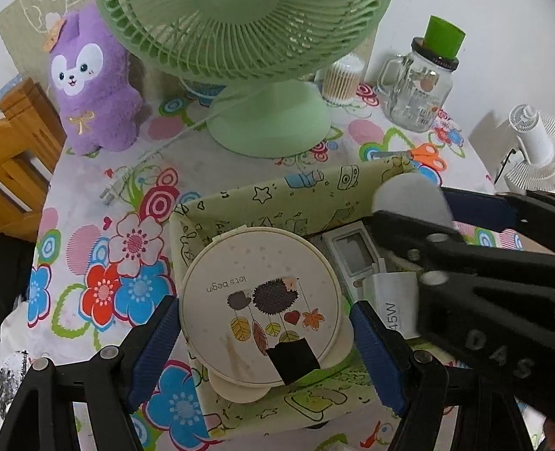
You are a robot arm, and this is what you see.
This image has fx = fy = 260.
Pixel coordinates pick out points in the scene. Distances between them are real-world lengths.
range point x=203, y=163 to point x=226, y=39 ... 179 mm
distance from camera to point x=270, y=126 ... 312 mm
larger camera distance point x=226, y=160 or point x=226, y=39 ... Point x=226, y=160
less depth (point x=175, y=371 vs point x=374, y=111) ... Point x=175, y=371
